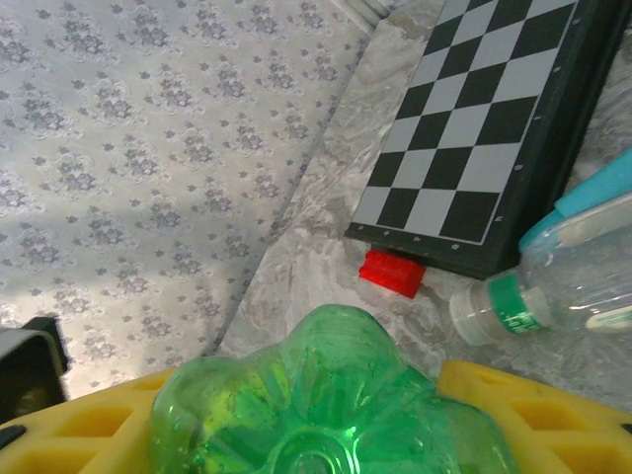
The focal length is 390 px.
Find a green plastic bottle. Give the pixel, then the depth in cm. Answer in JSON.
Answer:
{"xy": [326, 395], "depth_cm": 6.2}

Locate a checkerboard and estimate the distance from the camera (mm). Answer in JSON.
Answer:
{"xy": [474, 128], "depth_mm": 316}

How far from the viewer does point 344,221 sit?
48.9 cm

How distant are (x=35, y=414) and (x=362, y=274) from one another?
0.333m

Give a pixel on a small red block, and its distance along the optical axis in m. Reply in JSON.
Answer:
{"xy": [392, 273], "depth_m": 0.355}

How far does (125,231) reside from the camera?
0.580m

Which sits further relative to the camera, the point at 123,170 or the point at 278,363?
the point at 123,170

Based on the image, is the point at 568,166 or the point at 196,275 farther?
the point at 196,275

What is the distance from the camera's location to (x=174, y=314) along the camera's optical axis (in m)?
0.640

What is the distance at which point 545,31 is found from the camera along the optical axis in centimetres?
29.7

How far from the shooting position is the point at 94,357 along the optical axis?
59.5cm

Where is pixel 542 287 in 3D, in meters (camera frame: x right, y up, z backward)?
(0.125, -0.028, -0.213)

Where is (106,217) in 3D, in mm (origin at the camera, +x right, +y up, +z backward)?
(-311, 29, -564)

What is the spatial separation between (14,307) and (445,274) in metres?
0.575

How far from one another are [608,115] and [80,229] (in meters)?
0.621

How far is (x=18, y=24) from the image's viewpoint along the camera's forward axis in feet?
1.559

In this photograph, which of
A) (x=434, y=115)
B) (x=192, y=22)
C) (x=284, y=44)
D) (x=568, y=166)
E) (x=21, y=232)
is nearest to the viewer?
(x=568, y=166)

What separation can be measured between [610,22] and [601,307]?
22.3 cm

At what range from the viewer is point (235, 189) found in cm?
64.5

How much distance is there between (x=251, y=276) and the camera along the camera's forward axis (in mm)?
690
